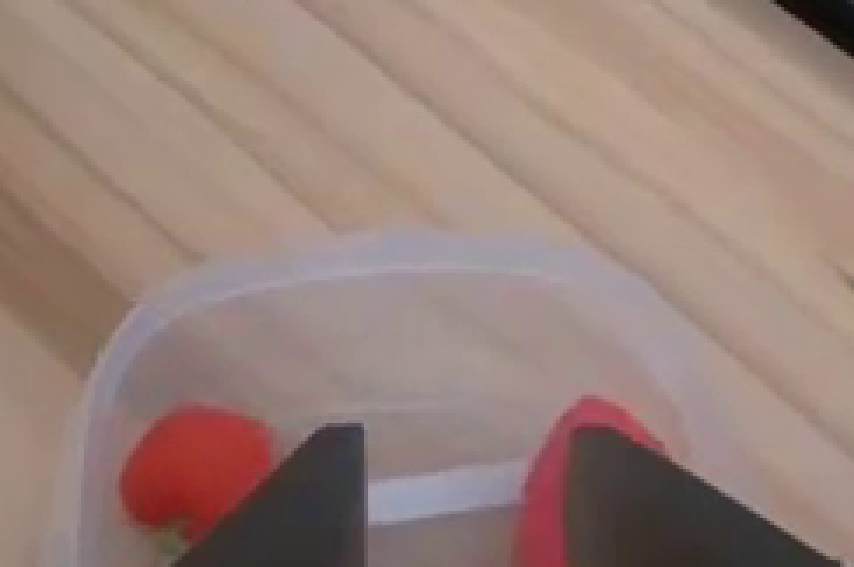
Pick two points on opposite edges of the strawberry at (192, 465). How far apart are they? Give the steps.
Actual span ≈ 3.7 cm
Edge pixels: (139, 519), (243, 415)
Span in pixels = √((243 - 139)² + (519 - 415)²) = 147 px
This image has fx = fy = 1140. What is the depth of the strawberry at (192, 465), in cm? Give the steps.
Distance = focal length · actual span / span in pixels = 1140 · 3.7 / 147 = 28.7 cm
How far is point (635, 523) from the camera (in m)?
0.084
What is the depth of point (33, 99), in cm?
36.5
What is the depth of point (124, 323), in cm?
33.3
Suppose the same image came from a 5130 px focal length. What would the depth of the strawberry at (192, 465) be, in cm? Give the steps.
Distance = focal length · actual span / span in pixels = 5130 · 3.7 / 147 = 129.1 cm
